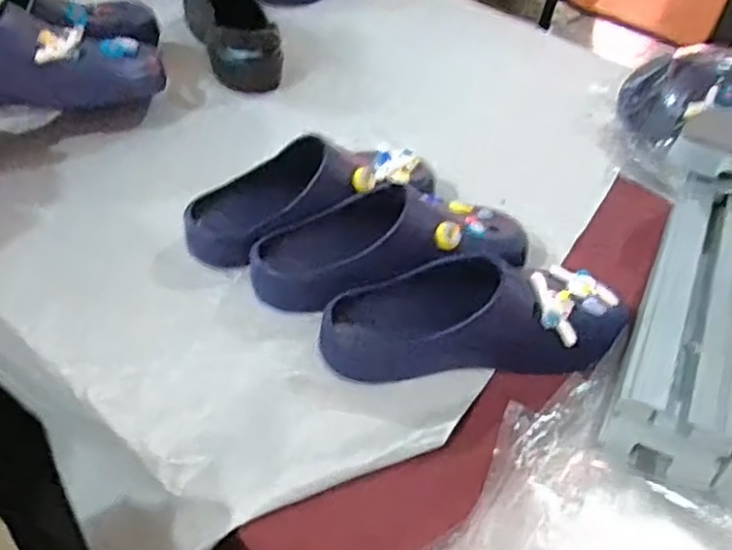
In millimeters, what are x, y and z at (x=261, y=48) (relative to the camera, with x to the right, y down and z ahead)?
(-140, -303, 935)

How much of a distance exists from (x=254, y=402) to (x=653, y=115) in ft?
2.181

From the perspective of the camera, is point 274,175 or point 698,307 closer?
point 698,307

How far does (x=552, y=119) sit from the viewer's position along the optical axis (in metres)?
0.996

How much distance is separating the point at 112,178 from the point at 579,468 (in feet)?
1.815

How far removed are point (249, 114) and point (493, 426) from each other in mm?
546

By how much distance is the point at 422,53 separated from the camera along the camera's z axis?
1097 millimetres

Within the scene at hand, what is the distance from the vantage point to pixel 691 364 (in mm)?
527

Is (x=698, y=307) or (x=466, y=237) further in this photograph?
(x=466, y=237)

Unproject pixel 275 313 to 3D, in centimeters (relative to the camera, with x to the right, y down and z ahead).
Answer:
(-8.2, 3.5, 63.5)

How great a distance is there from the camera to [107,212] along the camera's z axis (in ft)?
2.345

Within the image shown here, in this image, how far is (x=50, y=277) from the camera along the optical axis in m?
0.655

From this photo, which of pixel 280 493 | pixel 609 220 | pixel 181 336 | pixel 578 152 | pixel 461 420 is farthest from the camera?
pixel 578 152

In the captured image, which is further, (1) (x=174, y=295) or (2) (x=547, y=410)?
(1) (x=174, y=295)

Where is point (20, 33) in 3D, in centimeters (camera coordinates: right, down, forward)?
(-36.5, -25.5, 74.5)

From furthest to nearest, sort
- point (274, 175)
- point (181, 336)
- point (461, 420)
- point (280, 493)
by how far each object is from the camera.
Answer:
point (274, 175) → point (181, 336) → point (461, 420) → point (280, 493)

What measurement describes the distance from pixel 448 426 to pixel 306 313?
16.8 cm

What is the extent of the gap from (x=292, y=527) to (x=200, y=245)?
298 millimetres

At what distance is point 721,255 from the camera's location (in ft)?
2.125

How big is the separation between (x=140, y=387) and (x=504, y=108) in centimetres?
68.4

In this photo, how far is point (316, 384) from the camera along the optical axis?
0.571 metres

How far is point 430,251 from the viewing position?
2.071 feet

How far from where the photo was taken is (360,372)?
1.877ft
